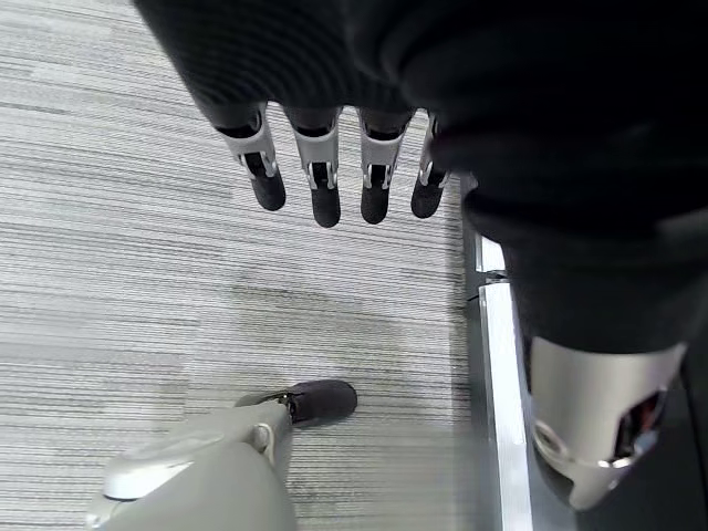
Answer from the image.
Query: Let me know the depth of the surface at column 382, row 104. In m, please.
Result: ~0.076 metres.
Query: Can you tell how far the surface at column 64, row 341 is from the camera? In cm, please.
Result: ~48.7 centimetres.
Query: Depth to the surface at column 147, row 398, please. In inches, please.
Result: ~19.3 inches.
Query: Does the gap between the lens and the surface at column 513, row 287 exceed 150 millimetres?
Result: Nope.
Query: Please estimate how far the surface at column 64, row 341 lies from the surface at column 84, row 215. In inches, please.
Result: ~7.4 inches.
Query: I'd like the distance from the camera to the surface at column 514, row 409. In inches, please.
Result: ~16.4 inches.
